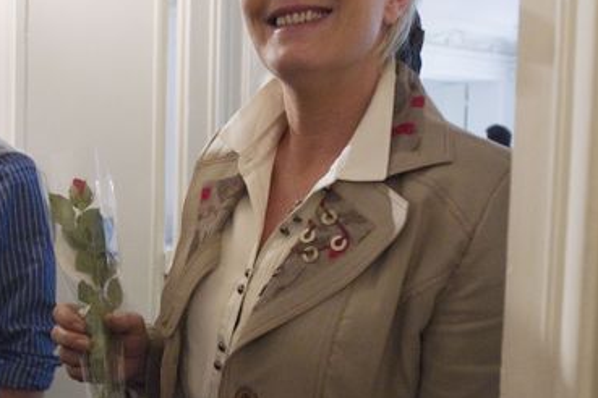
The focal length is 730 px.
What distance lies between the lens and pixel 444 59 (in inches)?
367

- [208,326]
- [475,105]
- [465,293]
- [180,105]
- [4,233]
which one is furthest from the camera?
[475,105]

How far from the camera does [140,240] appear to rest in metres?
1.93

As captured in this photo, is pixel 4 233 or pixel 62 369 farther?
pixel 62 369

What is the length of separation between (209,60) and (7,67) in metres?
0.59

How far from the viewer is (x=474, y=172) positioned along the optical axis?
839mm

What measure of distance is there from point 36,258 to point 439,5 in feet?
24.9

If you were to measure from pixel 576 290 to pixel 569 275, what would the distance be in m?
0.01

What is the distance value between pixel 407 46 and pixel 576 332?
26.3 inches

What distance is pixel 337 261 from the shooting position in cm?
84

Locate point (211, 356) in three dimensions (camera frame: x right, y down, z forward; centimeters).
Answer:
(-12, 21, 97)

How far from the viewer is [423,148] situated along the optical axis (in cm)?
88

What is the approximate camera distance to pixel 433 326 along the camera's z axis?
0.80 metres

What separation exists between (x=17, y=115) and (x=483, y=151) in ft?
4.80

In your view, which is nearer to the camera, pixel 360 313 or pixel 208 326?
pixel 360 313

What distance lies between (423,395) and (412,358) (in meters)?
0.04

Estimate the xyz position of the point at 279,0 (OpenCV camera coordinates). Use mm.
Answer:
(-26, -263, 983)

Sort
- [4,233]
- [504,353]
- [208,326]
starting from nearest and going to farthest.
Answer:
[504,353], [208,326], [4,233]

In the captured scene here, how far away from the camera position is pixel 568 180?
0.58 m

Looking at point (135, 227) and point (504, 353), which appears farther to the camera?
point (135, 227)

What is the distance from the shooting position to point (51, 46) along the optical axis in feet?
6.41

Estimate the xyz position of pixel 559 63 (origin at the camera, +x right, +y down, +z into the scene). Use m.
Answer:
(0.21, -0.11, 0.58)

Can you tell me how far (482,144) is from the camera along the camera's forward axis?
87 centimetres
